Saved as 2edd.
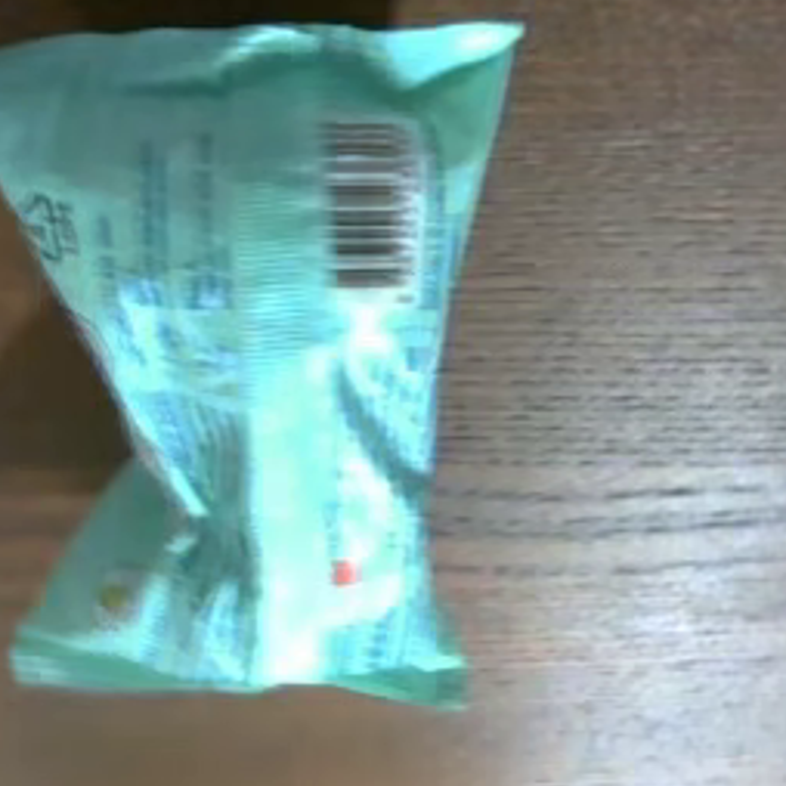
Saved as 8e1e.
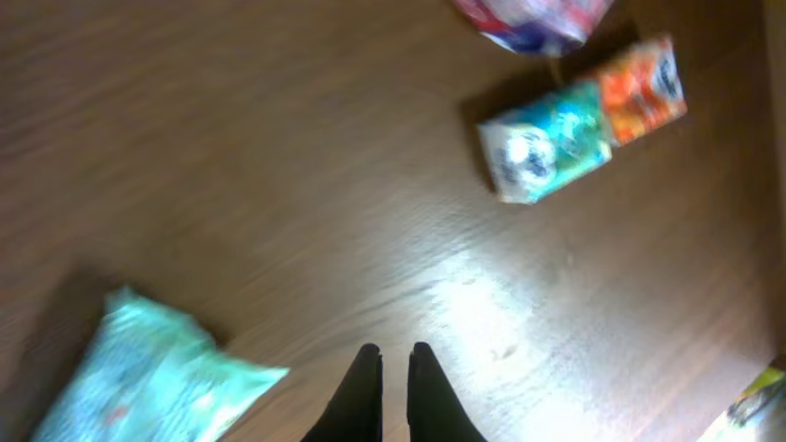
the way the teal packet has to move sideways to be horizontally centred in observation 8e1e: left.
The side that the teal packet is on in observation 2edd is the left.
